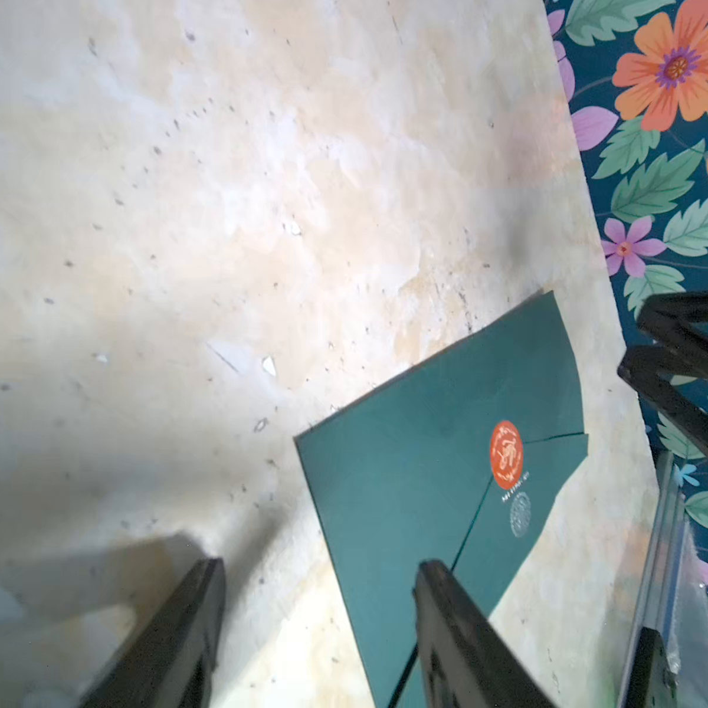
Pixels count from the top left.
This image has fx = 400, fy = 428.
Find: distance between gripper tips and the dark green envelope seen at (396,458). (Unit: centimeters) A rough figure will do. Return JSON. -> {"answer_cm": 5}
